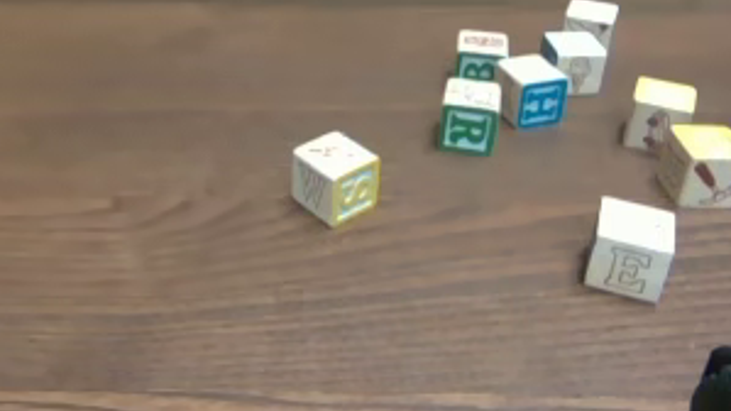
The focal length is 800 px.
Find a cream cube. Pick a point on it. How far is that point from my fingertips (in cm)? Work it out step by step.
Where the fingertips would meet: at (258, 391), depth ≈ 9.5 cm
Cream cube: at (663, 99), depth ≈ 43.1 cm
Forward = object depth - fingertip depth = 43.1 - 9.5 = 33.6 cm
Right of the fingertips ≈ 21.7 cm
Down from the fingertips ≈ -4.0 cm
Distance = √(forward² + right² + down²) = √(33.6² + 21.7² + (-4.0)²) = 40.2 cm
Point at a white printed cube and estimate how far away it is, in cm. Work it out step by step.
Location: (636, 228)
Opposite edges: (621, 295), (643, 207)
Span in pixels = √((643 - 621)² + (295 - 207)²) = 91 px
Actual span ≈ 3.9 cm
Depth = focal length × actual span / span in pixels = 800 × 3.9 / 91 = 34.3 cm
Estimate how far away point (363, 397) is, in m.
0.299
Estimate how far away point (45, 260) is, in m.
0.365
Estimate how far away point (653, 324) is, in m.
0.331
